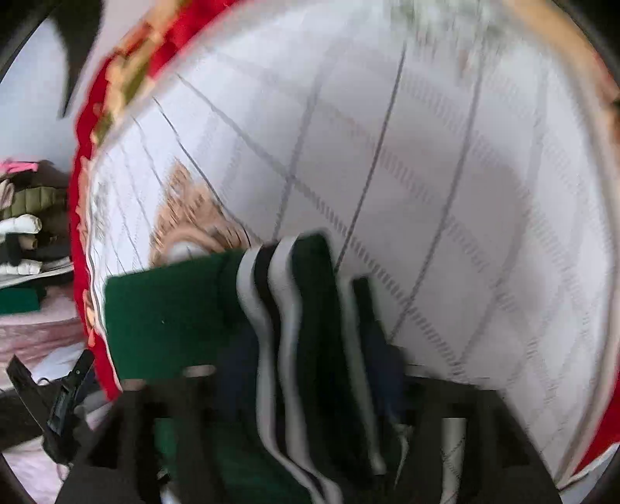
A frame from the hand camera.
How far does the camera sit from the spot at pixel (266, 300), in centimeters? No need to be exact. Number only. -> 9
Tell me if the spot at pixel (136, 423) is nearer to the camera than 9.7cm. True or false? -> true
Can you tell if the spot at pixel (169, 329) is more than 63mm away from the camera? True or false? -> true
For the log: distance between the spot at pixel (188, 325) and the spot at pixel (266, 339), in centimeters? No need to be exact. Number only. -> 6
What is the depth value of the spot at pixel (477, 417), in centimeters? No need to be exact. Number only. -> 5
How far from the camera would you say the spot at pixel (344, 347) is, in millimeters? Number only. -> 93
